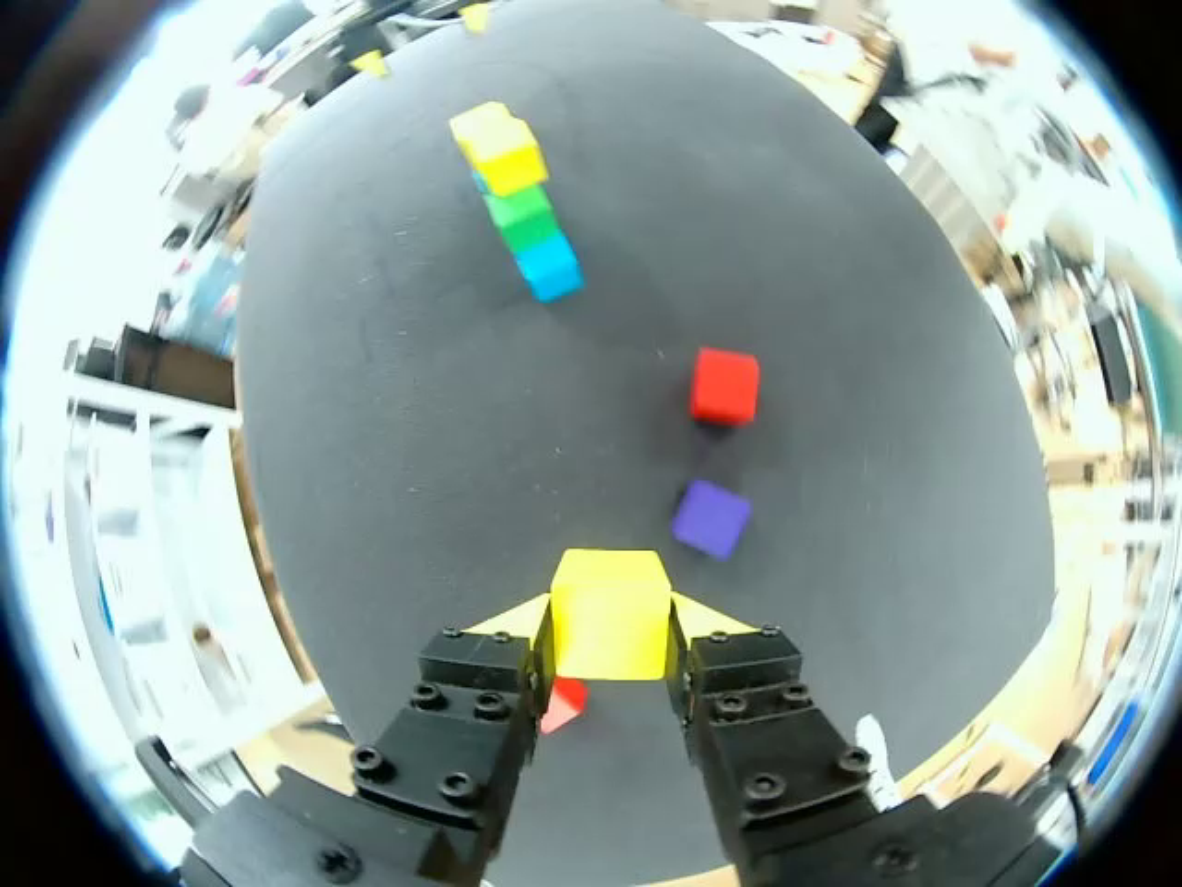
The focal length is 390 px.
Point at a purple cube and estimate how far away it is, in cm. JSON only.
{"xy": [711, 516], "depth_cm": 18.7}
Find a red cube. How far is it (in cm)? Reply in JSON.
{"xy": [724, 396], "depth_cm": 19.2}
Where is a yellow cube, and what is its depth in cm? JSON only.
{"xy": [610, 595], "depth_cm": 9.3}
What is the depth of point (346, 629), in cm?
22.7
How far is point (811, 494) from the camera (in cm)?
21.2
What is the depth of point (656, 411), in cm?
22.3
